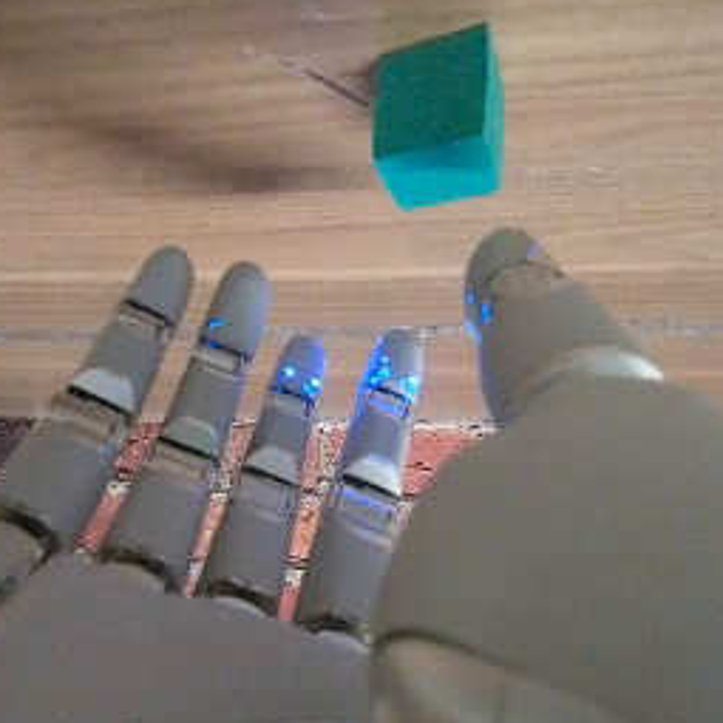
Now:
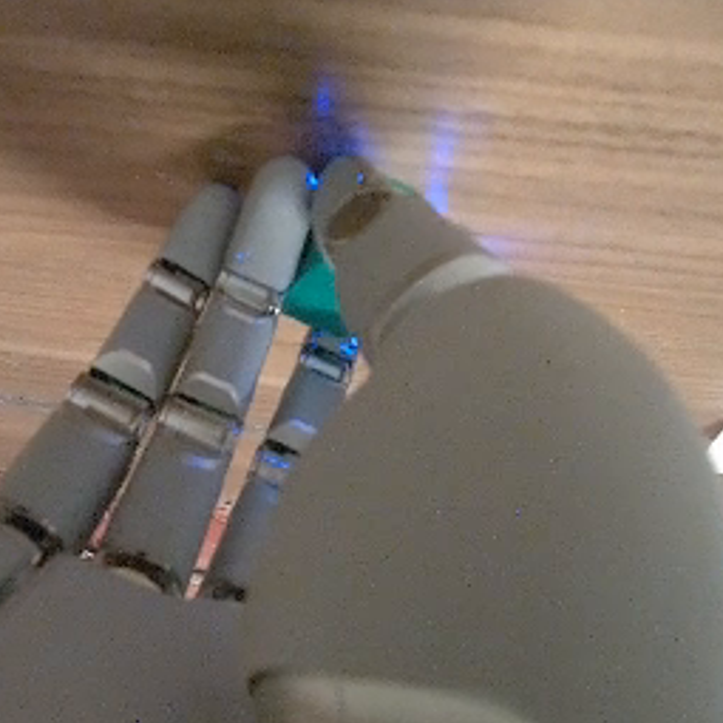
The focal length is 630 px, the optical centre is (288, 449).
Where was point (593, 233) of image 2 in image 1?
[705, 35]
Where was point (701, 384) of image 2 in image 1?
out of view
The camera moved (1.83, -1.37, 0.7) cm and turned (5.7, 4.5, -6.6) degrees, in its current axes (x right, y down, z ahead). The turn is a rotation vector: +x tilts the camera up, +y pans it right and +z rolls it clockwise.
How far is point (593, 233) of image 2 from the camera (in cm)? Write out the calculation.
In image 1: (705, 35)
Lens distortion: small, but non-square pixels can throw off triangulation
Depth ≈ 15.1 cm
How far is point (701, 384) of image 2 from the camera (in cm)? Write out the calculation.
In image 1: out of view, so can't triangulate
Depth ≈ 22.3 cm
